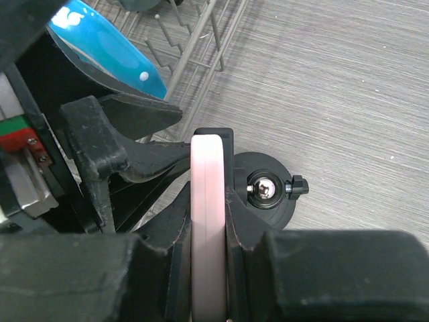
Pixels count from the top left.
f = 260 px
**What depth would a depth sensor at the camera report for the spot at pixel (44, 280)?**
Around 3.0 centimetres

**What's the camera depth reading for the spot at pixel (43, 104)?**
Around 10.7 centimetres

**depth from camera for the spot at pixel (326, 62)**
Around 35.8 centimetres

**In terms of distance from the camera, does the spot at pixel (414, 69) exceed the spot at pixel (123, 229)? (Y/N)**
Y

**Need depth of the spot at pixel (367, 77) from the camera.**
Around 34.9 centimetres

